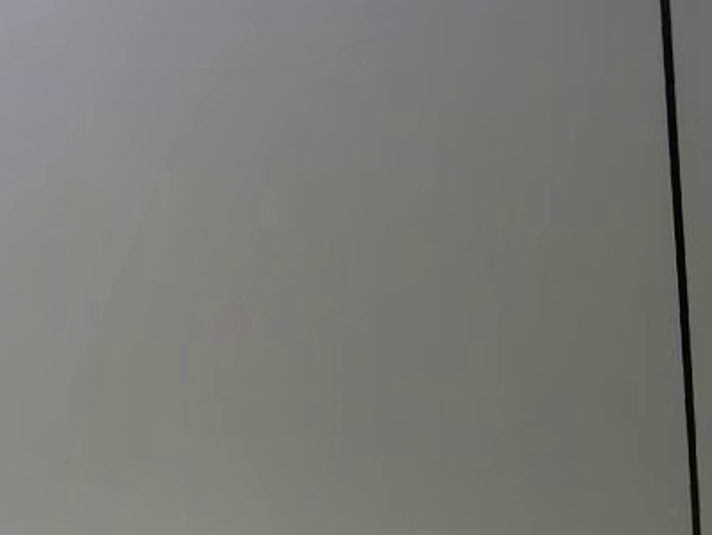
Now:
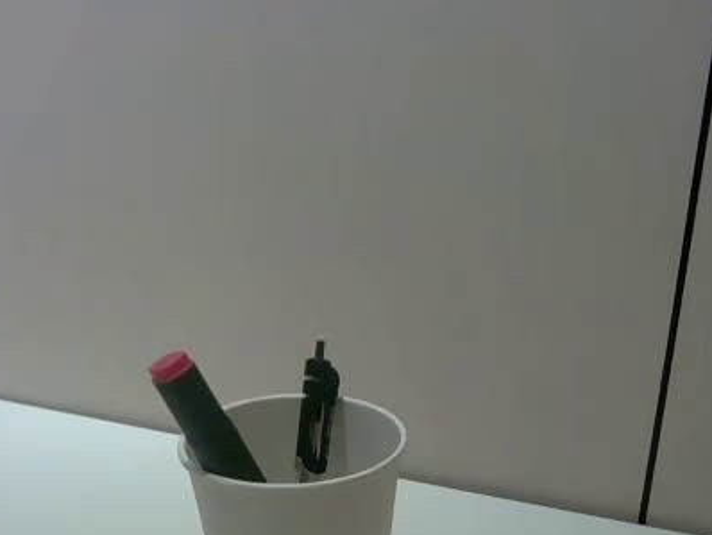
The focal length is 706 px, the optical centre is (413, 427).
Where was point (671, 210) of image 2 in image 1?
[665, 358]
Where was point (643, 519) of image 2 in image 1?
out of view
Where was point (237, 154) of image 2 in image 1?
[229, 360]
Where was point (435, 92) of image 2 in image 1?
[409, 279]
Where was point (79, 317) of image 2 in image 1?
[99, 528]
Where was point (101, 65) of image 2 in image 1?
[93, 296]
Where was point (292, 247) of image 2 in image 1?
[294, 439]
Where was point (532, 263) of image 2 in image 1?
[534, 427]
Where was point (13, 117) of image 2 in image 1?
[18, 352]
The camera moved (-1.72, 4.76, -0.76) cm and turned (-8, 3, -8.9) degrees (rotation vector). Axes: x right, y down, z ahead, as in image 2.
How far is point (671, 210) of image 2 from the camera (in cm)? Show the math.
In image 1: (665, 358)
Lens distortion: small
With the camera's turn undone = (665, 358) rotated by (8, -3, 8.9) degrees = (644, 297)
Disparity in y = 297 - 210 = 87 px
Pixels from centre = 297 - 427 = -130 px
Depth = (focal length * move down - pixels from centre * move ahead) / disparity = (706 * 4.76 - (-130) * (-0.76)) / 87 = (3360.56 - 98.8) / 87 = 3261.76 / 87 = 37.5 cm
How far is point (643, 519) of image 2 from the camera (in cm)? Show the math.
In image 1: out of view, so can't triangulate
Depth ≈ 44.6 cm
